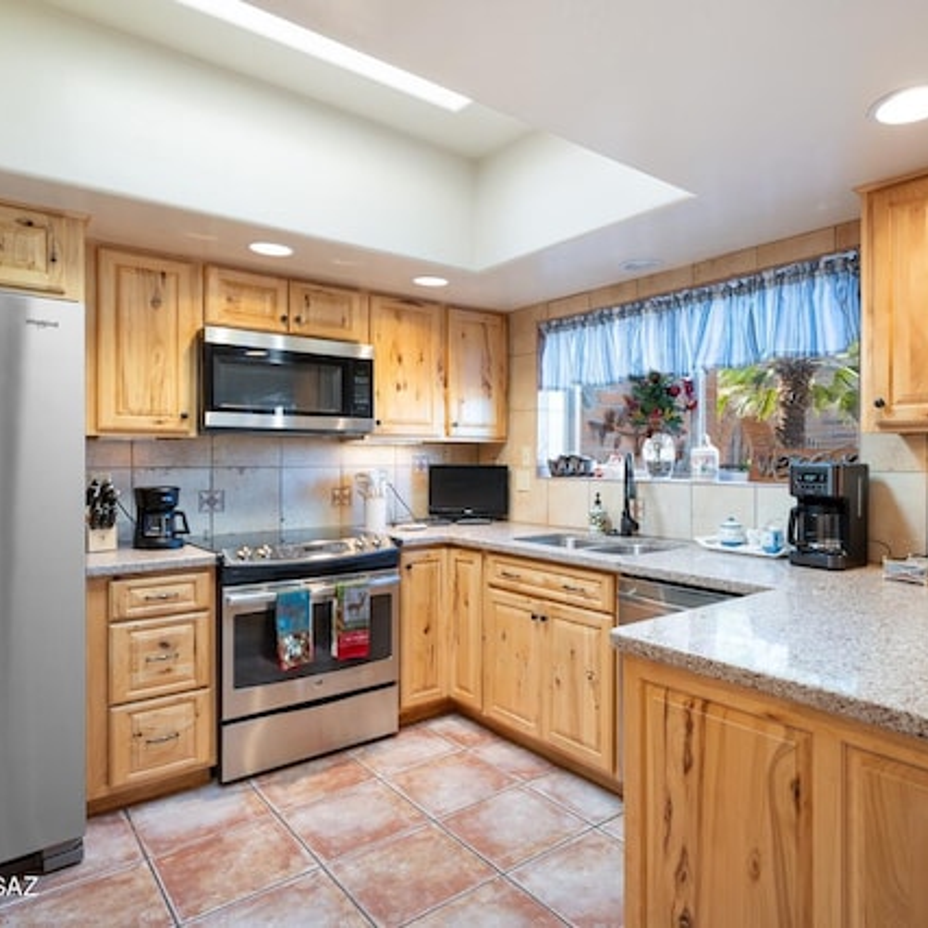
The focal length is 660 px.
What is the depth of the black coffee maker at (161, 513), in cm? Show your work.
Edge pixels: (161, 485), (161, 549)
Physical span: about 26.0 cm
Span in the image = 549 - 485 = 64 px
Depth = focal length * physical span / span in the image = 660 * 26.0 / 64 = 268.1 cm
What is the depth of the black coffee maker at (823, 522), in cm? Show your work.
Edge pixels: (829, 461), (829, 570)
Physical span: about 36.8 cm
Span in the image = 570 - 461 = 109 px
Depth = focal length * physical span / span in the image = 660 * 36.8 / 109 = 222.8 cm
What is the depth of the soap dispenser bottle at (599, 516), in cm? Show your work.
Edge pixels: (600, 492), (600, 533)
Physical span: about 20.2 cm
Span in the image = 533 - 492 = 41 px
Depth = focal length * physical span / span in the image = 660 * 20.2 / 41 = 325.2 cm
